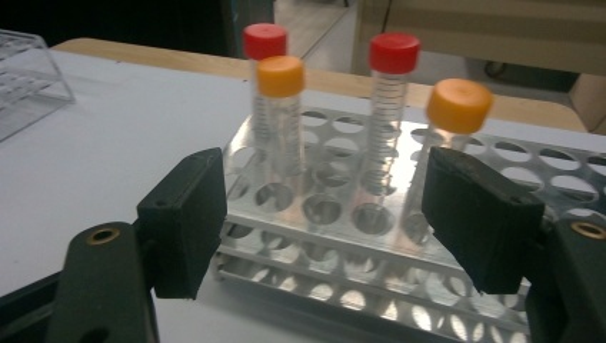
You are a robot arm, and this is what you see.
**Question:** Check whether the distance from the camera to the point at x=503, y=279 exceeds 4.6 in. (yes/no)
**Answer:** no

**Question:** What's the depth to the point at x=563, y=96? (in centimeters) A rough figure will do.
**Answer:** 169 cm

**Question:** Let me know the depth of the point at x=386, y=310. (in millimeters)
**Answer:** 168 mm

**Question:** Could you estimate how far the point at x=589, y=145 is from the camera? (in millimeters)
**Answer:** 294 mm

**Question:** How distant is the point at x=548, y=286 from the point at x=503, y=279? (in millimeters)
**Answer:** 10 mm

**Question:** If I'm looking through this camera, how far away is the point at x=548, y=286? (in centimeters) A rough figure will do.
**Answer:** 7 cm

